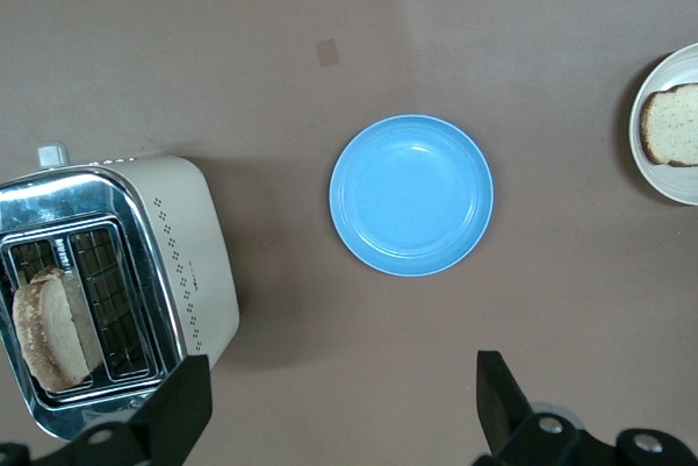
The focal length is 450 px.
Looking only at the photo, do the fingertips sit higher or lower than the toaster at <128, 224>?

Lower.

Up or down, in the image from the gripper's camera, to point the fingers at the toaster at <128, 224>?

Up.

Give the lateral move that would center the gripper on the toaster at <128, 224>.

0.203 meters to the left.

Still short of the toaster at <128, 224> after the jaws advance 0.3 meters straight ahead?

Nope.

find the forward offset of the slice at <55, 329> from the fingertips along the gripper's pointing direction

0.194 meters.

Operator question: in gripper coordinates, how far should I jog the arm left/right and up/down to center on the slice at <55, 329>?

0.252 meters to the left and 0.067 meters down.

